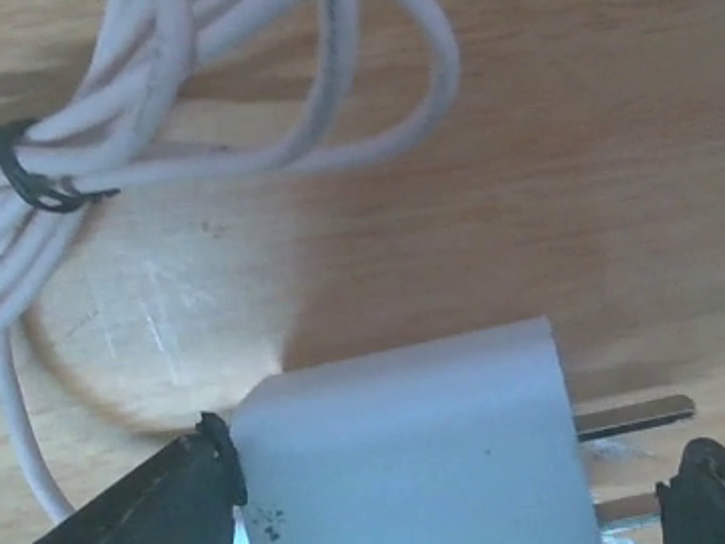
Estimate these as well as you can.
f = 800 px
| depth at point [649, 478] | 5 inches. |
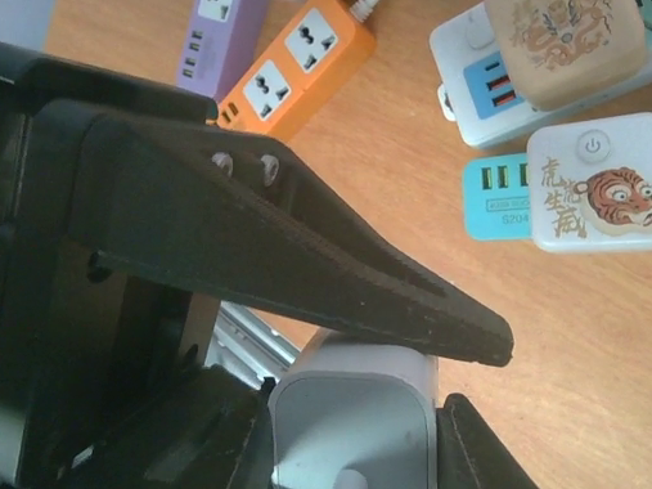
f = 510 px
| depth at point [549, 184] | 9 inches. |
